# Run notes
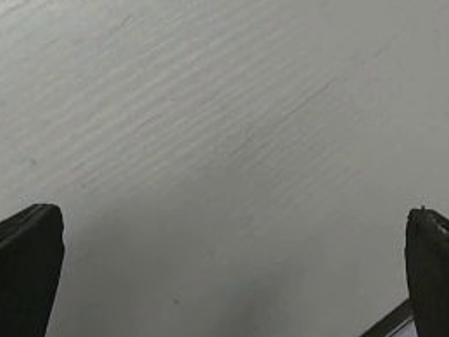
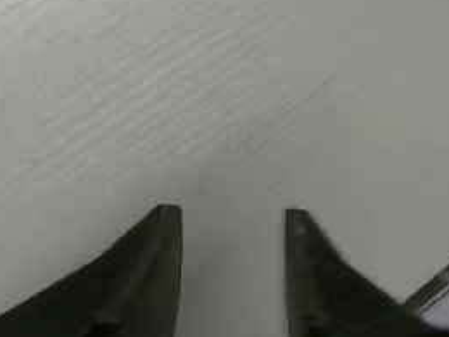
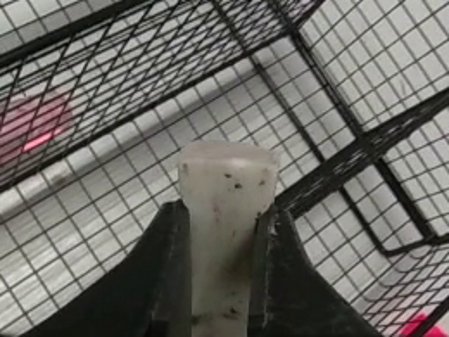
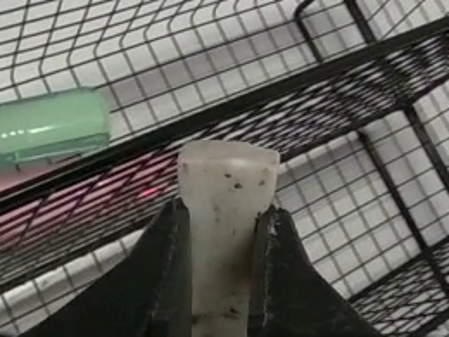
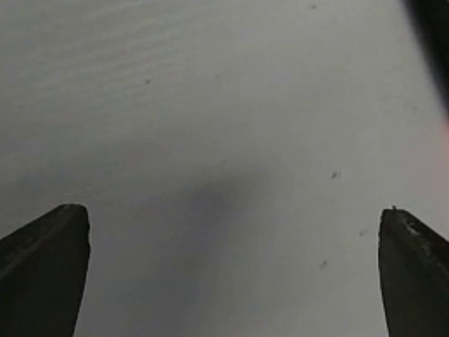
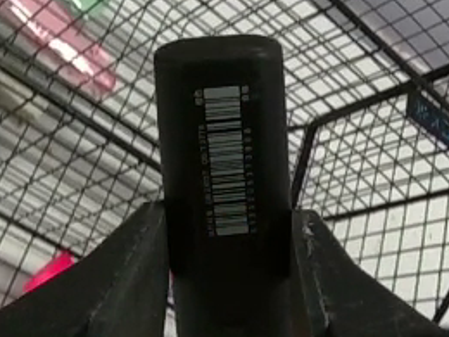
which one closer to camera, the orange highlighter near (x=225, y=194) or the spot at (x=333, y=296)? The spot at (x=333, y=296).
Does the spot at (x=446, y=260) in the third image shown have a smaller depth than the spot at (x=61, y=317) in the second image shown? No.
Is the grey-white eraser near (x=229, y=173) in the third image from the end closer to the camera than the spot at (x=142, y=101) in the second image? Yes.
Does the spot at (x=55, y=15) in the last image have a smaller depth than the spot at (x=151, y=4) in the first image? No.
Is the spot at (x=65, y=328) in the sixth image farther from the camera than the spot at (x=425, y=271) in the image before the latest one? No.
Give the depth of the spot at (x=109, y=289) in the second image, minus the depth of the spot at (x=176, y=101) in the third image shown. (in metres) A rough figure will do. -0.29m.
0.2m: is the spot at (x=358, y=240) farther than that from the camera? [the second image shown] Yes.
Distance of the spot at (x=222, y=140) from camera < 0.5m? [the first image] Yes.
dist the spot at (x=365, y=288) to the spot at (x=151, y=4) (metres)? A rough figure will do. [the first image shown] 0.14m.
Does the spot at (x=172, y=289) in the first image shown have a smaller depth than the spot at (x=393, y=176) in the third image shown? Yes.
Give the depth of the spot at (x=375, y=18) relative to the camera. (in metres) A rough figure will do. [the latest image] 0.58m.
